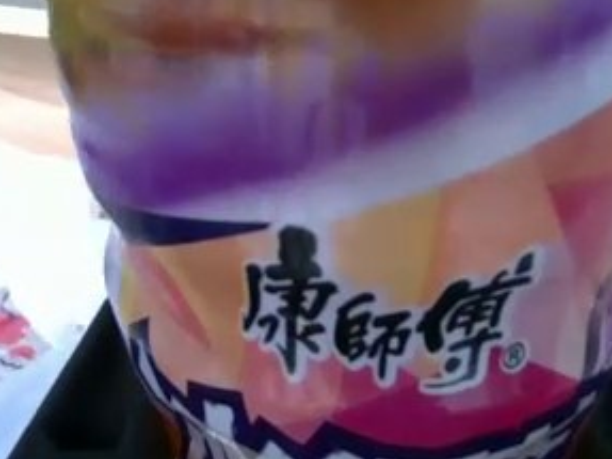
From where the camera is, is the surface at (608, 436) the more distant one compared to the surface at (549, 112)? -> Yes.
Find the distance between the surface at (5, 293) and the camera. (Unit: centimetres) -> 46.2 cm.
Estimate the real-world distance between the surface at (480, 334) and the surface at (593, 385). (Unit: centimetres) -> 2.0 cm.
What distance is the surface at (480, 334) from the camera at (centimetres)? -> 6.7 cm.
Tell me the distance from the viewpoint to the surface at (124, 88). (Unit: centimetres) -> 6.1 cm.
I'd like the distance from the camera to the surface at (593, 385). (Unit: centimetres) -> 7.7 cm.
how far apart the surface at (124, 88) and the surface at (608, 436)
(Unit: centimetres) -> 6.7 cm.
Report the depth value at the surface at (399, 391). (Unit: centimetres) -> 6.8 cm.
